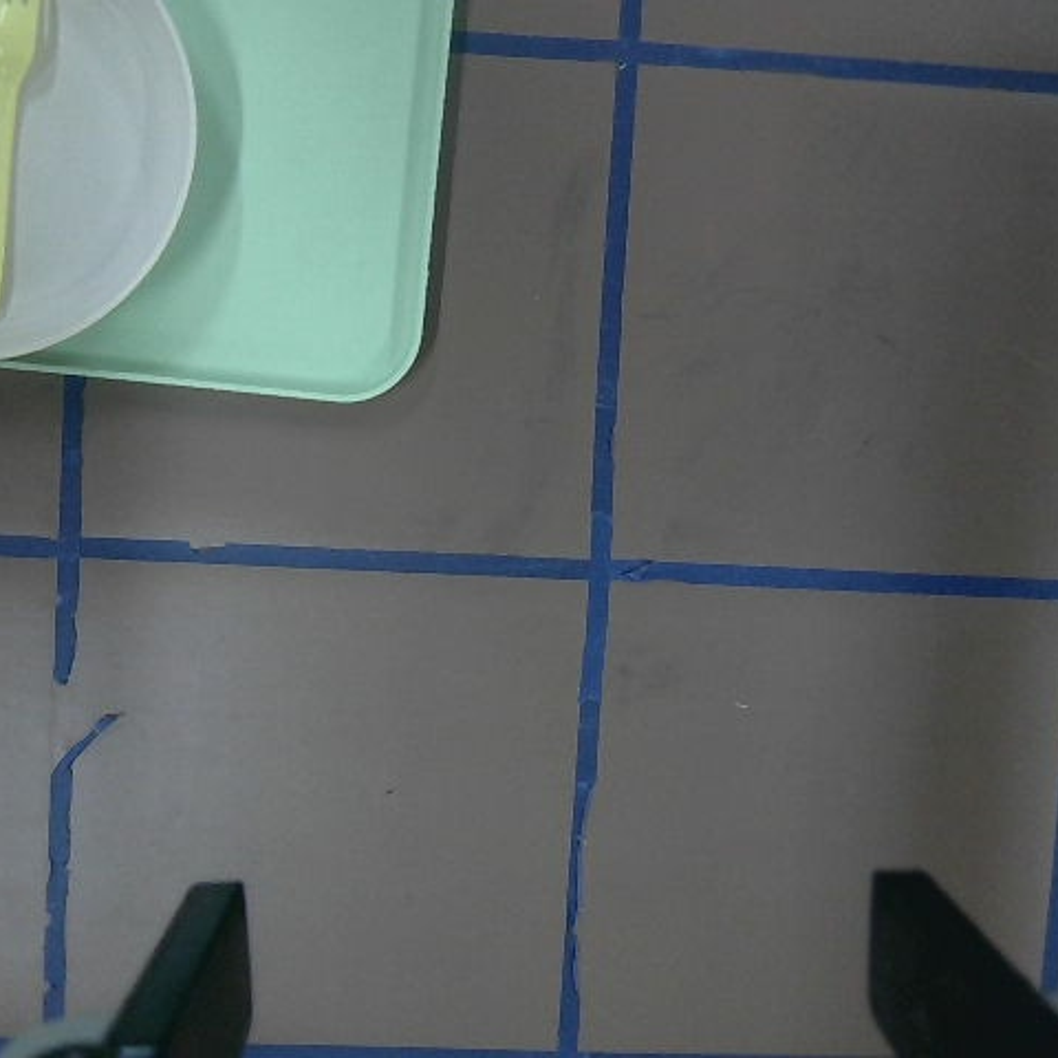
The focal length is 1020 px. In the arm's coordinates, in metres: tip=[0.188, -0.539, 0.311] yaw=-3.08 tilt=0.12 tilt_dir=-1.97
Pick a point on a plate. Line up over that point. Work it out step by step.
Plate: at (106, 153)
Going straight down, the gripper lands at: (473, 659)
Offset right in the picture ≈ -0.160 m
Offset up in the picture ≈ 0.232 m
Picture right, in the arm's axes = (cos(yaw), sin(yaw)) = (cos(-3.08), sin(-3.08)) = (-0.998, -0.062)
Picture up, in the arm's axes = (-sin(yaw), cos(yaw)) = (0.062, -0.998)
Move = offset right · picture right + offset up · picture up = -0.160 · (-0.998, -0.062) + 0.232 · (0.062, -0.998) = (0.174, -0.222) m
Target = tip + move = (0.188, -0.539) + (0.174, -0.222) = (0.362, -0.761) m
Length of the move = √(0.174² + (-0.222)²) = 0.282 m
Lined up to begin with (within 0.02 m)? 0.282 ≥ 0.02, so no
